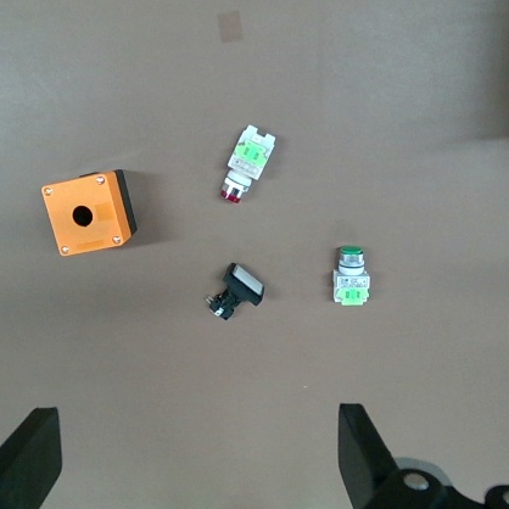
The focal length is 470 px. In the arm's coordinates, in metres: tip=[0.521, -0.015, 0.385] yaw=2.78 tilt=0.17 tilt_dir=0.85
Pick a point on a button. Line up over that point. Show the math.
Button: pixel (246, 162)
Spot straight below the gripper: (243, 208)
Offset right in the image ≈ 0.006 m
Offset up in the image ≈ 0.056 m
Image right, in the arm's axes = (cos(yaw), sin(yaw)) = (cos(2.78), sin(2.78)) = (-0.935, 0.354)
Image up, in the arm's axes = (-sin(yaw), cos(yaw)) = (-0.354, -0.935)
Move = offset right · image right + offset up · image up = 0.006 · (-0.935, 0.354) + 0.056 · (-0.354, -0.935) = (-0.025, -0.050) m
Target = tip + move = (0.521, -0.015) + (-0.025, -0.050) = (0.496, -0.065) m
Distance to move = √((-0.025)² + (-0.050)²) = 0.056 m
Lined up already (within 0.02 m)? 0.056 ≥ 0.02, so no
